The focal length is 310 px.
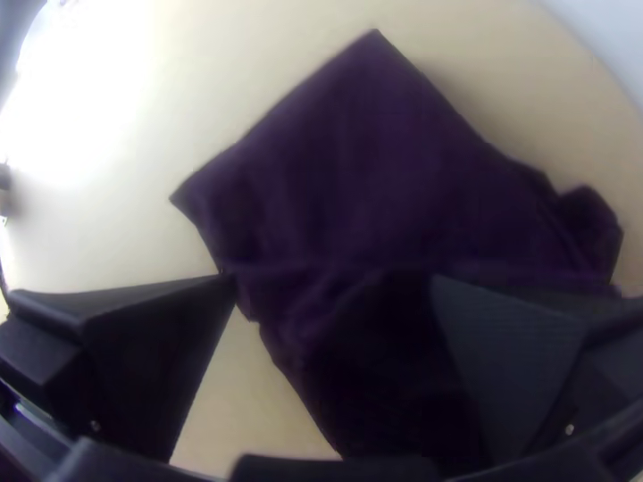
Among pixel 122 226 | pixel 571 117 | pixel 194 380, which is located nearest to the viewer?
pixel 194 380

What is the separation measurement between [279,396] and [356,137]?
0.184m

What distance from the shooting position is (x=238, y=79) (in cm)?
22.4

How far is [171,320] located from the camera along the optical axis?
0.227 ft

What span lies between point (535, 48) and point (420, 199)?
0.218 meters

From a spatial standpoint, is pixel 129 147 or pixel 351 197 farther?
pixel 129 147

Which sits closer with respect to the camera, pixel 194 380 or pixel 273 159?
pixel 194 380

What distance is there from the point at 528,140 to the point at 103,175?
0.381 metres

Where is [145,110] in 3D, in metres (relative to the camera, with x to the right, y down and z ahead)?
(-0.173, -0.120, 0.240)

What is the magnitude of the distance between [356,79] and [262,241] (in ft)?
0.328

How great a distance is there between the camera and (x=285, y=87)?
0.711 ft

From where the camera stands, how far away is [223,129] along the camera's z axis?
22.3cm

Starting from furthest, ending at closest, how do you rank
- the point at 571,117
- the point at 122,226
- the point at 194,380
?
the point at 122,226 > the point at 571,117 > the point at 194,380

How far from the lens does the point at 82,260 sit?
0.245 metres

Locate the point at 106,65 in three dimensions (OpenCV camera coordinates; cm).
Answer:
(-27.1, -20.3, 26.1)

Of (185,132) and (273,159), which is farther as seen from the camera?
(185,132)

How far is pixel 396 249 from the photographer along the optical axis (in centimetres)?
12.6

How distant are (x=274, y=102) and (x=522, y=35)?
0.770 feet

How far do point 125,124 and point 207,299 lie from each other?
25.9 centimetres

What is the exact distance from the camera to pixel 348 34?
8.32 inches

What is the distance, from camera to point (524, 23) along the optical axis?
0.185 meters

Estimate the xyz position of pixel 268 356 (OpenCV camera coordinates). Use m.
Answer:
(-0.038, 0.084, 0.208)

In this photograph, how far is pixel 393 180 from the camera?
133 mm
